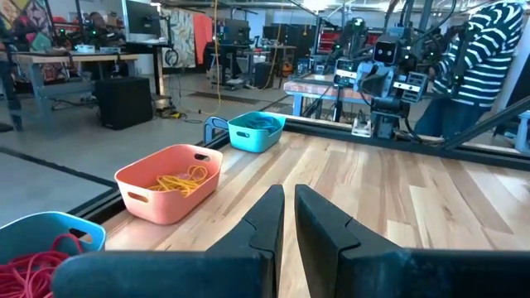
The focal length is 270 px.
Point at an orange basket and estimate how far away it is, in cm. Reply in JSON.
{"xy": [161, 207], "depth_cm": 34.0}
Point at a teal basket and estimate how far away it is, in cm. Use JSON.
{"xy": [247, 133], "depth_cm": 59.4}
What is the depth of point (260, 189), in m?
0.47
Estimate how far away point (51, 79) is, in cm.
298.2
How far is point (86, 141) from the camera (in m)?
2.83
